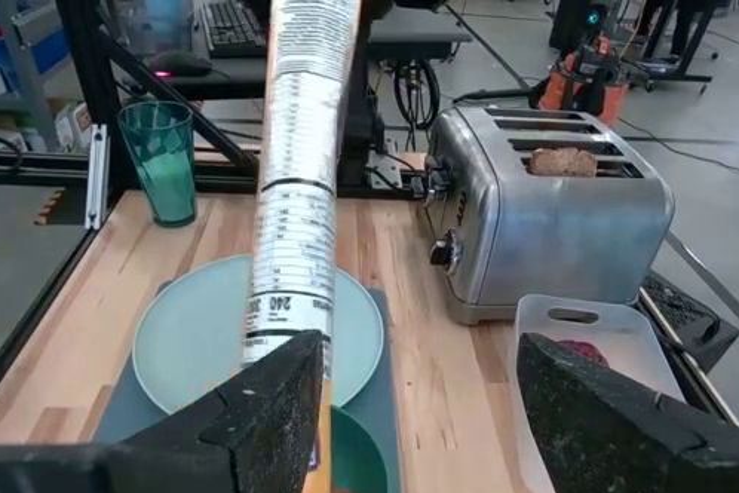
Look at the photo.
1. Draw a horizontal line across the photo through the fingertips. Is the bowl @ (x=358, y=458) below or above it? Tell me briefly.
The bowl @ (x=358, y=458) appears below the fingertips in the photo.
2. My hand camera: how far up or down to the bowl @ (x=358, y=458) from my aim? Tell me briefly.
A correction of 22.3 centimeters down.
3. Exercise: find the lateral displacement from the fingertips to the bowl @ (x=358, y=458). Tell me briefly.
2.9 centimeters left or so.
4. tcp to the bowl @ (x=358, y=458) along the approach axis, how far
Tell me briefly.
Estimated 21.8 centimeters.
